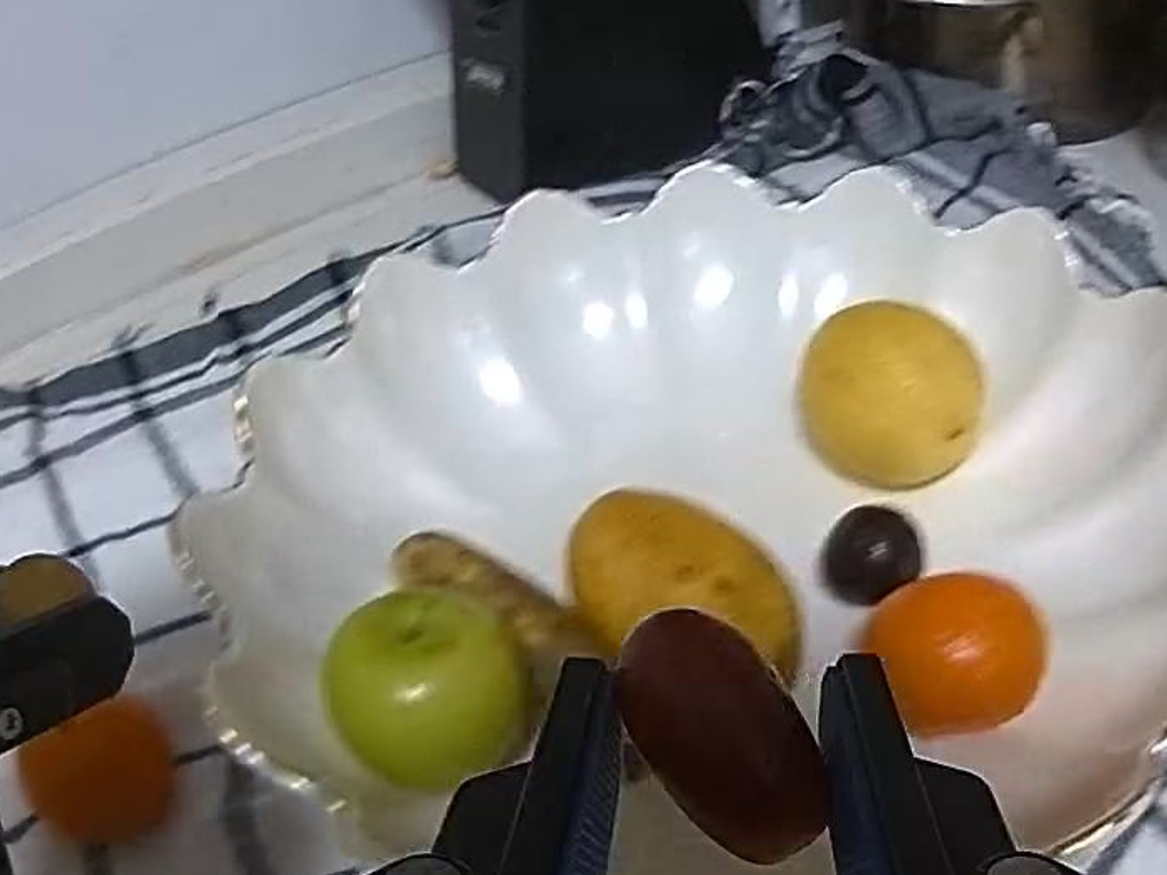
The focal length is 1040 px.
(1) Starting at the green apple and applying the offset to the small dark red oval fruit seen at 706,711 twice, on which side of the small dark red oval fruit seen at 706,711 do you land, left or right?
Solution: Right.
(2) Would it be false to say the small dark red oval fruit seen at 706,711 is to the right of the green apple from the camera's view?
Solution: No.
